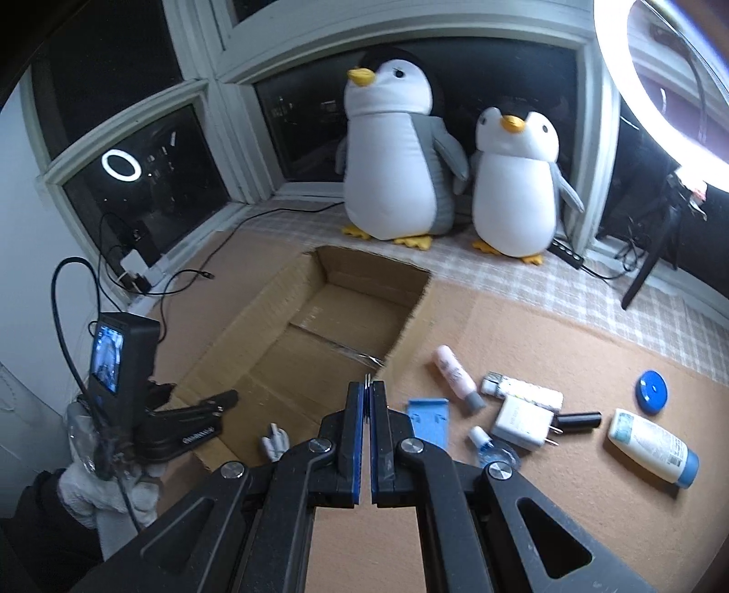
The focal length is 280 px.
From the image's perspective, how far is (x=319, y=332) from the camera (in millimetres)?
319

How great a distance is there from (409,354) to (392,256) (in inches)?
7.39

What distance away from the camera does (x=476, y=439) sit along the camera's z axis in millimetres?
208

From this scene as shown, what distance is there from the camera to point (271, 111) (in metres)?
0.498

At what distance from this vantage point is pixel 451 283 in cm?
34.4

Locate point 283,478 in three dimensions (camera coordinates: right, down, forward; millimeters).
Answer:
(-21, 42, 62)

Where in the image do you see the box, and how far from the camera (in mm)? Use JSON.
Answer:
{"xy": [255, 315], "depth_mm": 299}

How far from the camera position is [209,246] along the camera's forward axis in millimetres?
553

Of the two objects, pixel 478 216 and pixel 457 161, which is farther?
pixel 478 216

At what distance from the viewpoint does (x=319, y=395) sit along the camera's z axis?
0.270m

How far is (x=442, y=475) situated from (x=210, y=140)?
0.761 metres

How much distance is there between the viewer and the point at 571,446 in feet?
0.609

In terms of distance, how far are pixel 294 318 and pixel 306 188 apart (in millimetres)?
408

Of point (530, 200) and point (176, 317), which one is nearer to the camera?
point (530, 200)

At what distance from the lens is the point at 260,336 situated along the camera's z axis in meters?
0.311

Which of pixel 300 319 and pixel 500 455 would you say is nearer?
pixel 500 455

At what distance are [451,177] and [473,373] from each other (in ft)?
0.890

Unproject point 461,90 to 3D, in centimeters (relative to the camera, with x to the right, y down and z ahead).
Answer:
(14.3, -33.8, 30.2)
